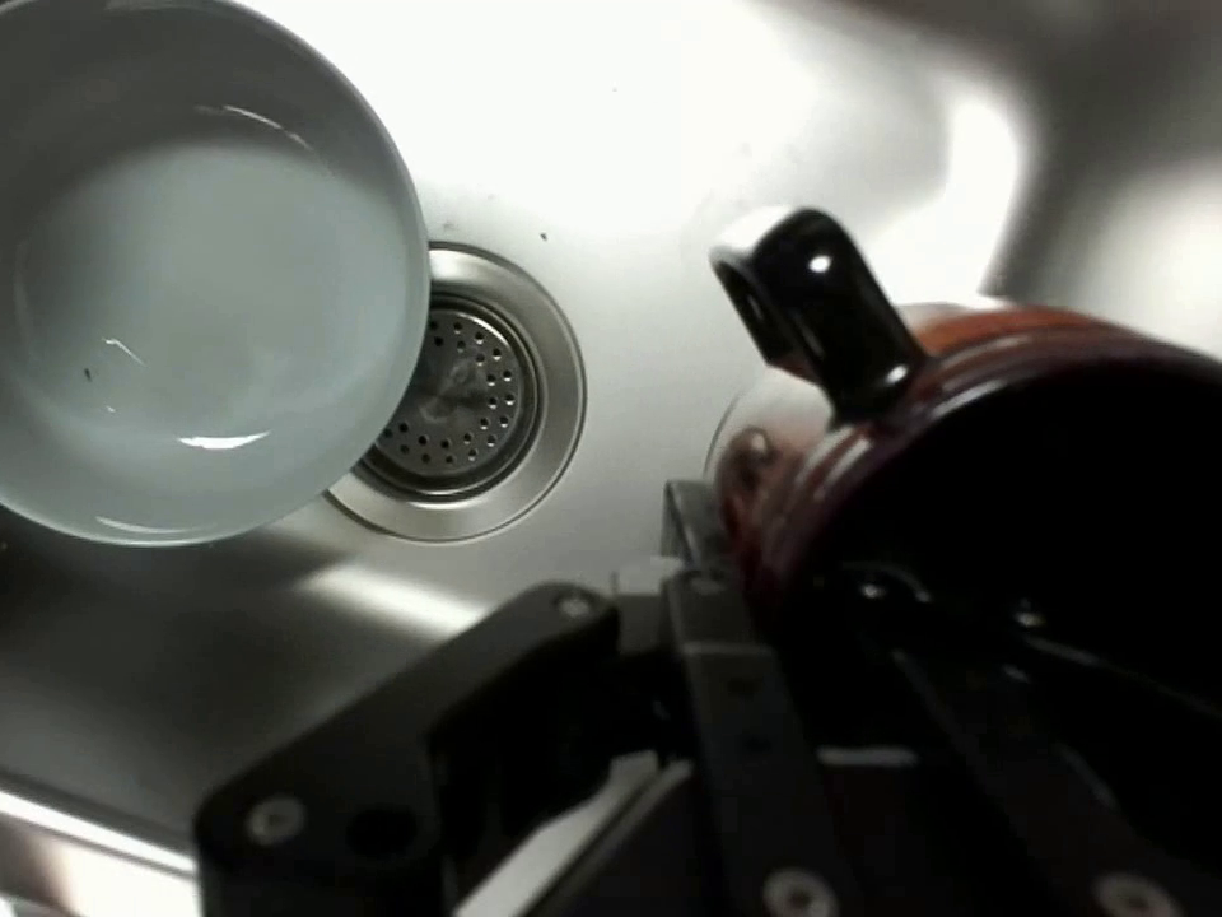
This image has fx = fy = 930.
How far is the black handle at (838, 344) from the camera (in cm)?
13.6
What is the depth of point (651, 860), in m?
0.085
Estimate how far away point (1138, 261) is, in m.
0.353
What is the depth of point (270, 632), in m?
0.382
